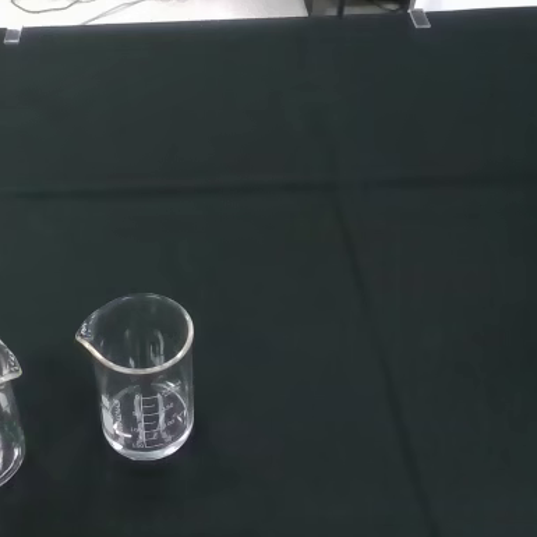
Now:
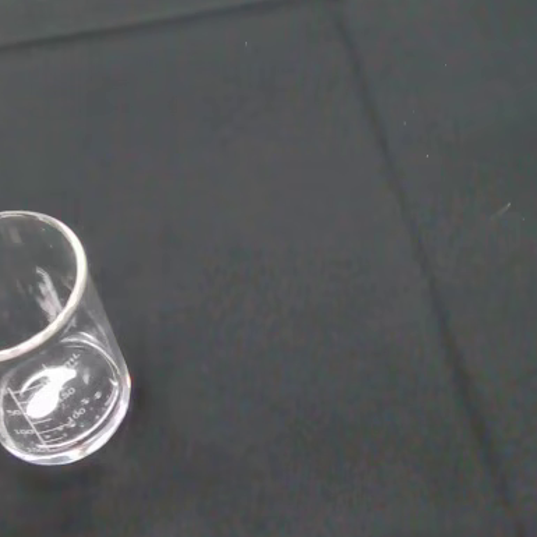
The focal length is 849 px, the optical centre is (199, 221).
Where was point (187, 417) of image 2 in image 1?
[228, 442]
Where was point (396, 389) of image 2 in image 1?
[362, 439]
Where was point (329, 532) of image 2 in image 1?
[316, 516]
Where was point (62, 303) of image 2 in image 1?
[167, 357]
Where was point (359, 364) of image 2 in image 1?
[339, 422]
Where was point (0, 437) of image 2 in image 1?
[113, 435]
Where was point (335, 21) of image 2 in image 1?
[335, 205]
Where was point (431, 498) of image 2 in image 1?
[379, 503]
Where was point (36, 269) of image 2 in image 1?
[158, 334]
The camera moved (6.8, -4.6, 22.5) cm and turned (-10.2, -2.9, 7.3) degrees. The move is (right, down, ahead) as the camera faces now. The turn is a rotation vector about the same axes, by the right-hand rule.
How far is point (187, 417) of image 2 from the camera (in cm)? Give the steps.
In image 1: (228, 442)
Lens distortion: small
Without the rotation = (228, 442) rotated by (10.2, 2.9, -7.3) degrees = (287, 279)
Disparity in y = 279 - 417 = -138 px
Pixels from centre = 279 - 221 = 58 px
Depth = (focal length * move down - pixels from centre * move ahead) / disparity = (849 * (-4.6) - 58 * 22.5) / (-138) = (-3905.4 - 1305) / (-138) = -5210.4 / (-138) = 37.8 cm
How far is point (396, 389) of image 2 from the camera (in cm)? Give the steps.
In image 1: (362, 439)
Lens distortion: small
Without the rotation = (362, 439) rotated by (10.2, 2.9, -7.3) degrees = (419, 261)
Disparity in y = 261 - 389 = -128 px
Pixels from centre = 261 - 221 = 40 px
Depth = (focal length * move down - pixels from centre * move ahead) / disparity = (849 * (-4.6) - 40 * 22.5) / (-128) = (-3905.4 - 900) / (-128) = -4805.4 / (-128) = 37.5 cm
